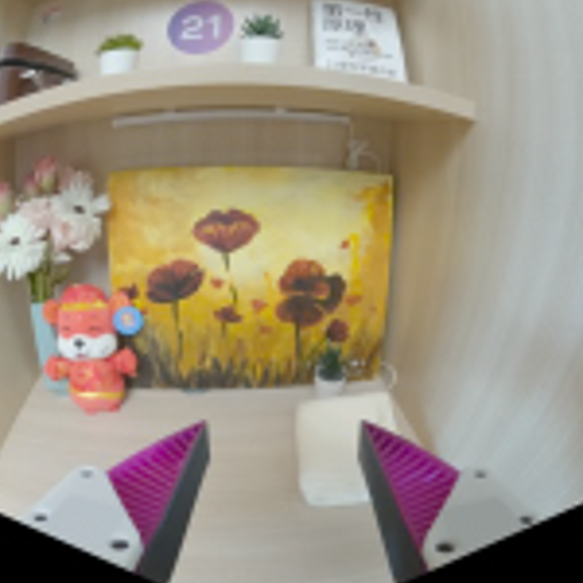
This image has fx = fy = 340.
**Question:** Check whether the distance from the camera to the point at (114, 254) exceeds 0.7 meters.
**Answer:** No

